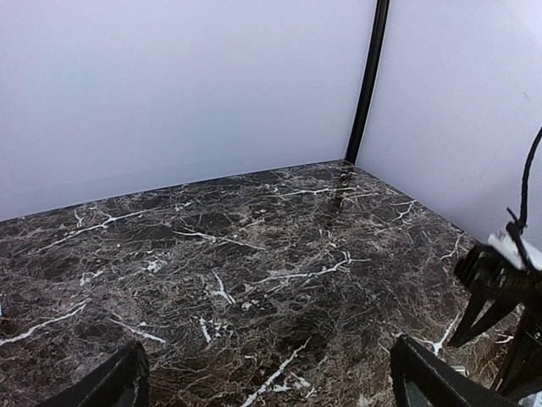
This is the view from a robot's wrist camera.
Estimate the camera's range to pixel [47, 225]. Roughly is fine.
46 centimetres, roughly.
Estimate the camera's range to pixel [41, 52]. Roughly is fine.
38 centimetres, roughly.
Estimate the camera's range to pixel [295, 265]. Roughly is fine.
47 centimetres, roughly.
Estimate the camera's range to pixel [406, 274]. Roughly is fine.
48 centimetres, roughly.
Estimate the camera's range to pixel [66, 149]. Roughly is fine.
50 centimetres, roughly.
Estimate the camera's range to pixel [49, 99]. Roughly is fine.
43 centimetres, roughly.
